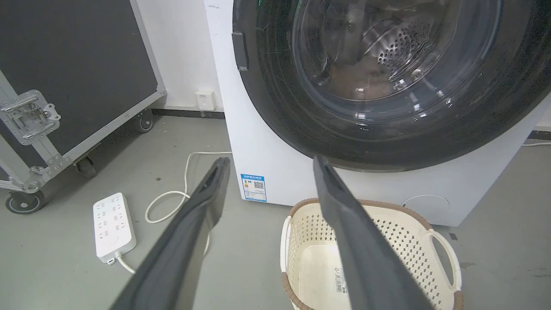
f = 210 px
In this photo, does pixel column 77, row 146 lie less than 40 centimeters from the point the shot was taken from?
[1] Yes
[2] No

[2]

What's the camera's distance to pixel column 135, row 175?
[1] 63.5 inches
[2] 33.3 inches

[2]

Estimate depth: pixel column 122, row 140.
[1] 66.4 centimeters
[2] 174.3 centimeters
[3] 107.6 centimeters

[3]

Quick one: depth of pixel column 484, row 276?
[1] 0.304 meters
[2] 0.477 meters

[2]

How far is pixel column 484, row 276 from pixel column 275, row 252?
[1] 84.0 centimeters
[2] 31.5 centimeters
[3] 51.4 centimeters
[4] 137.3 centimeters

[3]

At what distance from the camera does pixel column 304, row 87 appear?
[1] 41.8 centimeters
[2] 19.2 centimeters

[1]

